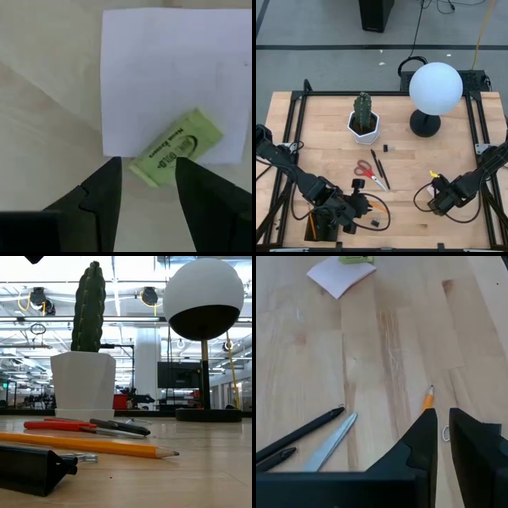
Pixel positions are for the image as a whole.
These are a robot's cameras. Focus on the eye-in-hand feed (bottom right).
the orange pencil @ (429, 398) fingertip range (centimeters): 15
